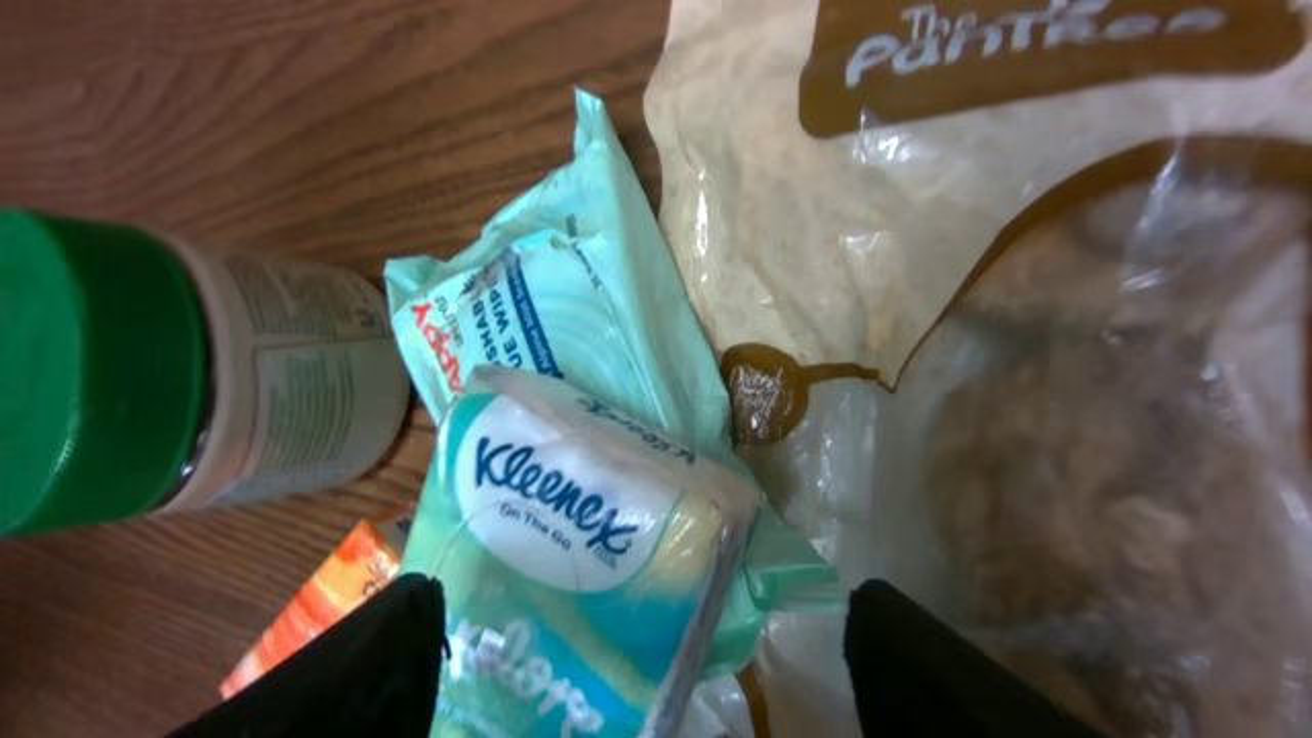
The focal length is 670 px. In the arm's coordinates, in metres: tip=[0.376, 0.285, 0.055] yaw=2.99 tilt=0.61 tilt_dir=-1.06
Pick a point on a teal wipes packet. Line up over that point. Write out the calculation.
Teal wipes packet: pixel (581, 534)
Going straight down, the gripper lands at: (655, 606)
Error right in the picture: about -0.011 m
Error up in the picture: about 0.010 m
Picture right, in the arm's axes = (cos(yaw), sin(yaw)) = (cos(2.99), sin(2.99)) = (-0.989, 0.151)
Picture up, in the arm's axes = (-sin(yaw), cos(yaw)) = (-0.151, -0.989)
Move = error right * picture right + error up * picture up = -0.011 * (-0.989, 0.151) + 0.010 * (-0.151, -0.989) = (0.009, -0.012) m
New position = tip + move = (0.376, 0.285) + (0.009, -0.012) = (0.385, 0.273) m
Length of the move = sqrt(0.009^2 + (-0.012)^2) = 0.015 m
Lined up already (within 0.02 m)? 0.015 < 0.02, so yes
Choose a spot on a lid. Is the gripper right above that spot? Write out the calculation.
Lid: pixel (103, 335)
Going straight down, the gripper lands at: (655, 606)
Error right in the picture: about -0.102 m
Error up in the picture: about 0.040 m
Picture right, in the arm's axes = (cos(yaw), sin(yaw)) = (cos(2.99), sin(2.99)) = (-0.989, 0.151)
Picture up, in the arm's axes = (-sin(yaw), cos(yaw)) = (-0.151, -0.989)
Move = error right * picture right + error up * picture up = -0.102 * (-0.989, 0.151) + 0.040 * (-0.151, -0.989) = (0.095, -0.055) m
New position = tip + move = (0.376, 0.285) + (0.095, -0.055) = (0.471, 0.230) m
Length of the move = sqrt(0.095^2 + (-0.055)^2) = 0.110 m
Lined up (within 0.02 m)? 0.110 >= 0.02, so no
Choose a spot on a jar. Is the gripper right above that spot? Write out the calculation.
Jar: pixel (208, 386)
Going straight down, the gripper lands at: (655, 606)
Error right in the picture: about -0.101 m
Error up in the picture: about 0.031 m
Picture right, in the arm's axes = (cos(yaw), sin(yaw)) = (cos(2.99), sin(2.99)) = (-0.989, 0.151)
Picture up, in the arm's axes = (-sin(yaw), cos(yaw)) = (-0.151, -0.989)
Move = error right * picture right + error up * picture up = -0.101 * (-0.989, 0.151) + 0.031 * (-0.151, -0.989) = (0.095, -0.046) m
New position = tip + move = (0.376, 0.285) + (0.095, -0.046) = (0.471, 0.239) m
Length of the move = sqrt(0.095^2 + (-0.046)^2) = 0.106 m
Lined up (within 0.02 m)? 0.106 >= 0.02, so no
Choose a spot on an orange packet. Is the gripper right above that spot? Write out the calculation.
Orange packet: pixel (361, 564)
Going straight down, the gripper lands at: (655, 606)
Error right in the picture: about -0.093 m
Error up in the picture: about -0.013 m (as if seen from straight overhead; perspective puts the point's pixel above the landing spot)
Picture right, in the arm's axes = (cos(yaw), sin(yaw)) = (cos(2.99), sin(2.99)) = (-0.989, 0.151)
Picture up, in the arm's axes = (-sin(yaw), cos(yaw)) = (-0.151, -0.989)
Move = error right * picture right + error up * picture up = -0.093 * (-0.989, 0.151) + (-0.013) * (-0.151, -0.989) = (0.094, -0.001) m
New position = tip + move = (0.376, 0.285) + (0.094, -0.001) = (0.470, 0.284) m
Length of the move = sqrt(0.094^2 + (-0.001)^2) = 0.094 m
Lined up (within 0.02 m)? 0.094 >= 0.02, so no
